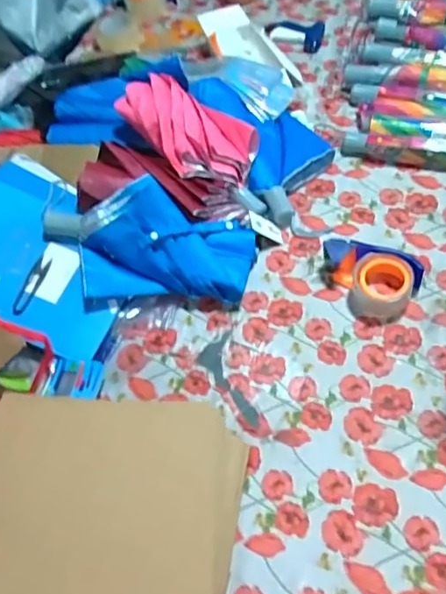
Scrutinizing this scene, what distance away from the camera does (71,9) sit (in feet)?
4.169

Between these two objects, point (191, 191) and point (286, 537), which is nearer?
point (286, 537)

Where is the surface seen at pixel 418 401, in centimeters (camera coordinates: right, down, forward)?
(25.8, 13.8, 66.8)

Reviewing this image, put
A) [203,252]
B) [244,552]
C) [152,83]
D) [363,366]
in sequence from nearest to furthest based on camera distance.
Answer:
[244,552]
[363,366]
[203,252]
[152,83]

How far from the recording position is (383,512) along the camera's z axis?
608mm

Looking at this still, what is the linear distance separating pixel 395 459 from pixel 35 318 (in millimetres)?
541

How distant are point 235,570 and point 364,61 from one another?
0.911m

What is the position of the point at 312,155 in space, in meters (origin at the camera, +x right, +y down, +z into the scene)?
(0.158, -0.251, 0.882)

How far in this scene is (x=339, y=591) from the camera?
57.8 centimetres

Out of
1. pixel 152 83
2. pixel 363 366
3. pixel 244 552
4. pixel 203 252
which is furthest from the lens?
pixel 152 83

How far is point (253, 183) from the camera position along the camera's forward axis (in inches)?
33.96

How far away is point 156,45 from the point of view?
4.112ft

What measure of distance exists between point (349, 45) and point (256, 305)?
66.7 centimetres

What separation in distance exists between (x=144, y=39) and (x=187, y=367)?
901 mm

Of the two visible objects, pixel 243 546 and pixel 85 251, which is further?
pixel 85 251

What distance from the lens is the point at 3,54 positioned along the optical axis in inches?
61.42

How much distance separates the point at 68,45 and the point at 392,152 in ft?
2.791

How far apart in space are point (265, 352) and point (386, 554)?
0.292 m

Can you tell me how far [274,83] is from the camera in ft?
3.282

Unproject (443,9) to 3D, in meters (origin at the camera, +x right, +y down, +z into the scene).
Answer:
(0.400, -0.521, 0.884)

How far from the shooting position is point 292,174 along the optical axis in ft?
2.864

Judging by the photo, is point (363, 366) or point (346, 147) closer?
point (363, 366)

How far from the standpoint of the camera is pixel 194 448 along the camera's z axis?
2.018ft
